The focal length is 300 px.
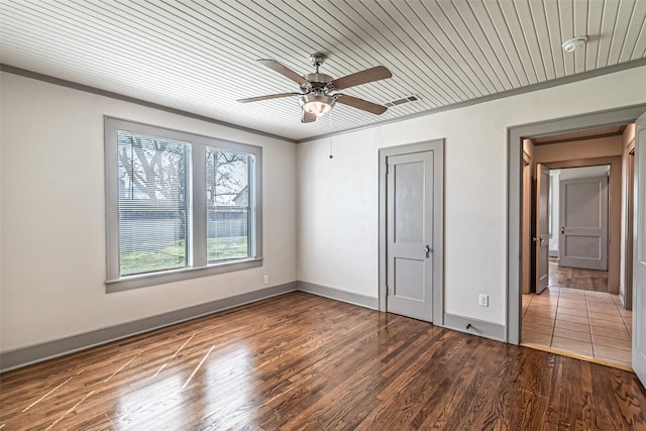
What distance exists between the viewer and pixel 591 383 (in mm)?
2531

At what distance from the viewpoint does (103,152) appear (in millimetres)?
3309

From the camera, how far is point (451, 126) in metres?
3.76

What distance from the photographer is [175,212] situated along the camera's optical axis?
3977 millimetres

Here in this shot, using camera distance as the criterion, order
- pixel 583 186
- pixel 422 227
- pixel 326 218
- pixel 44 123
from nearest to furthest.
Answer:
pixel 44 123 < pixel 422 227 < pixel 326 218 < pixel 583 186

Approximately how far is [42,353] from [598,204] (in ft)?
33.0

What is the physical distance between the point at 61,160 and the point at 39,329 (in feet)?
5.42

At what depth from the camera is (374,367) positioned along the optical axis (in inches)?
111

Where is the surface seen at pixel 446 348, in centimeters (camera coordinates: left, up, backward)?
(-131, -142, -321)

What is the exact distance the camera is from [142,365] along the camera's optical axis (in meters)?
2.84

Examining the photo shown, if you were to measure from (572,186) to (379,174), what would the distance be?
5.97 m

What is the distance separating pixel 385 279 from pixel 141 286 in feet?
10.4

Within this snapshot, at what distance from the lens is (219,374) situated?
106 inches

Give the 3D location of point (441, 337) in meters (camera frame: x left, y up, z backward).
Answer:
(-1.37, -1.42, -3.50)

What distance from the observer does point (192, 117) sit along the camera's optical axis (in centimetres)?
409

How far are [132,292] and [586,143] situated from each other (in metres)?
7.33

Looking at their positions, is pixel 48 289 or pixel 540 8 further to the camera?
pixel 48 289

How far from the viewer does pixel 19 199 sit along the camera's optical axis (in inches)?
110

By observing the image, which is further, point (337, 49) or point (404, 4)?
point (337, 49)

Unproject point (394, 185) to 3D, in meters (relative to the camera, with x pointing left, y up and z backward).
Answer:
(-1.01, 0.43, -4.29)

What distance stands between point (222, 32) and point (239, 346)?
2.94 meters

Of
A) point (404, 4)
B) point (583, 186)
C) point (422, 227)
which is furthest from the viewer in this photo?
point (583, 186)
